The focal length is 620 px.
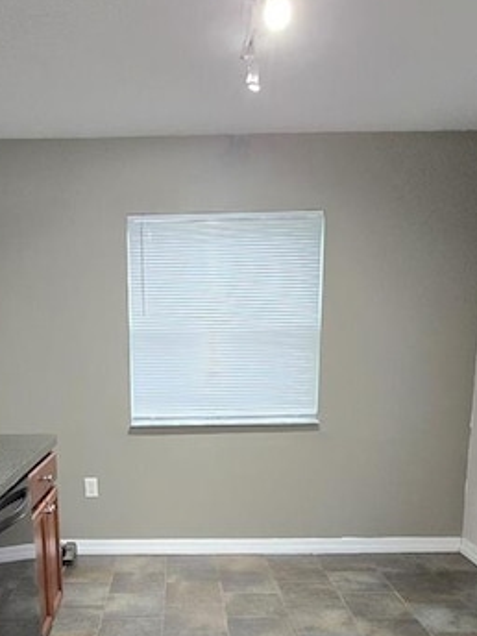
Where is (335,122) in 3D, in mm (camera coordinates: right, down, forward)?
(478, -970, 3843)

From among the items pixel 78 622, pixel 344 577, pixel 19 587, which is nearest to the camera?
pixel 19 587

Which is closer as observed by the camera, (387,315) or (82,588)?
(82,588)

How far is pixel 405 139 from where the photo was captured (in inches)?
160

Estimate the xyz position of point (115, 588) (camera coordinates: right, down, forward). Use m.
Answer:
(-0.68, 1.52, 3.19)

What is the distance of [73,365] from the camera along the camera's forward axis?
12.4 feet

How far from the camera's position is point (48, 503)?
260 cm

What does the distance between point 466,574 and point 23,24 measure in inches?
137

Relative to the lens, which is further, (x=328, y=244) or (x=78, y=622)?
(x=328, y=244)

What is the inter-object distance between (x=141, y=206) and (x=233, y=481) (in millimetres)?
1744

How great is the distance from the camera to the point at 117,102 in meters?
3.32

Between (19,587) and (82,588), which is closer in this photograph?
(19,587)

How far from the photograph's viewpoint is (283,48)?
2827 millimetres

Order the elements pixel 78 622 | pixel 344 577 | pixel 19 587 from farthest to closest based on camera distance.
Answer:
pixel 344 577
pixel 78 622
pixel 19 587

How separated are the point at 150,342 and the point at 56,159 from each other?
1.17 meters

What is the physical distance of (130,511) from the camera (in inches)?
149

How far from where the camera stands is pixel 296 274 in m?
3.97

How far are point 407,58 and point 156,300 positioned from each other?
171 centimetres

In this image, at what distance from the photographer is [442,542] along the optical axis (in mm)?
3971

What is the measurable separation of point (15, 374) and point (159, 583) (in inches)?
61.2

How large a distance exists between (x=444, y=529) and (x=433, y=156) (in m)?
2.22

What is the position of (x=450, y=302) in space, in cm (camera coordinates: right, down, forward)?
(121, -2, 404)

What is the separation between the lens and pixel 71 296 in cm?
378
